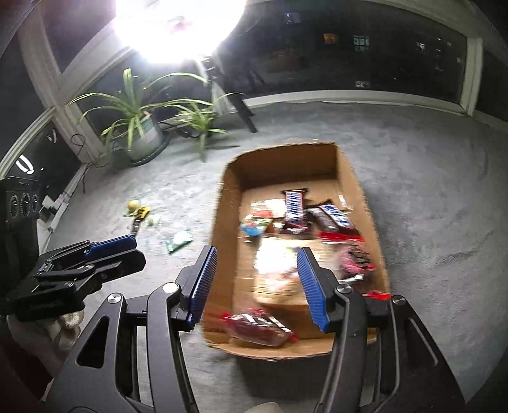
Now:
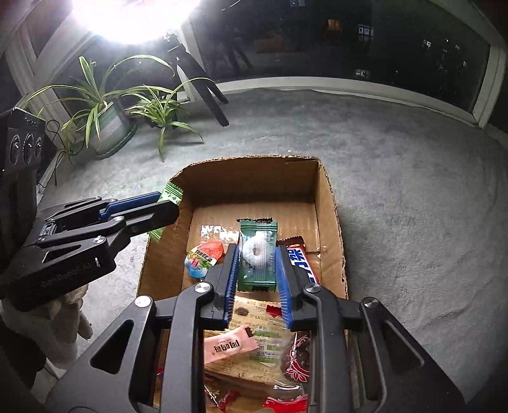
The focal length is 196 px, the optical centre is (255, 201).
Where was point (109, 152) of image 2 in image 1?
[145, 159]
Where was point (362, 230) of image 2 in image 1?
[374, 194]
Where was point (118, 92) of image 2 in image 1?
[156, 105]
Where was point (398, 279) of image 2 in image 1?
[408, 227]
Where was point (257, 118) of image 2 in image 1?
[280, 125]
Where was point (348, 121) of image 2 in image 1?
[353, 122]
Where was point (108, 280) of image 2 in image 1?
[158, 260]
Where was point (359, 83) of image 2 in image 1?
[359, 92]
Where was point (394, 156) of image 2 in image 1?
[391, 144]
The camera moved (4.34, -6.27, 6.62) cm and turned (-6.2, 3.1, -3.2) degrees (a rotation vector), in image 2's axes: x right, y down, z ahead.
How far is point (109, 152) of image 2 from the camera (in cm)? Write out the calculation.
Match in image 1: (145, 159)
Lens distortion: too large to triangulate
Depth ≈ 38.3 cm
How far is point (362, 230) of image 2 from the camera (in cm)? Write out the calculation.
Match in image 1: (374, 194)
Lens distortion: too large to triangulate
Depth ≈ 20.5 cm
